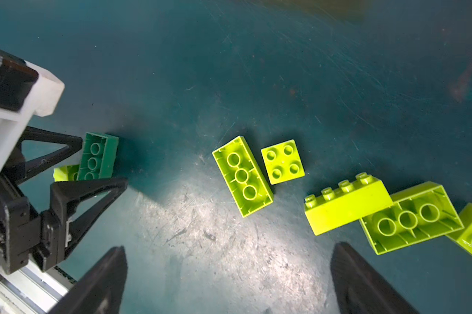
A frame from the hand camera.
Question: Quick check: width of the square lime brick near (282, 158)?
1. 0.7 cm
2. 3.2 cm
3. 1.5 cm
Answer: 2

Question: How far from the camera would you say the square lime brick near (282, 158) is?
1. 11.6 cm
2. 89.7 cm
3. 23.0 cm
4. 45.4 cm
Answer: 3

